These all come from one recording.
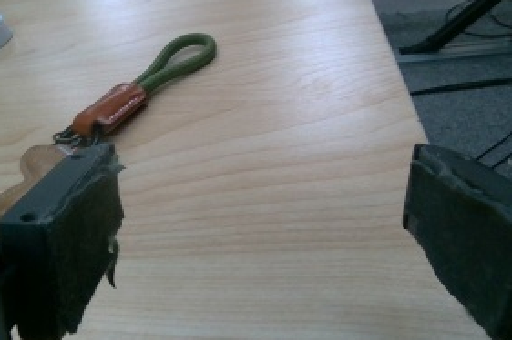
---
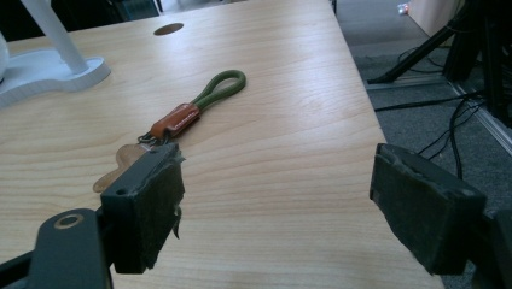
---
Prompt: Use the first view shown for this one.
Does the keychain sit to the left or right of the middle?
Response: left

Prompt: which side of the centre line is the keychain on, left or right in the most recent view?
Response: left

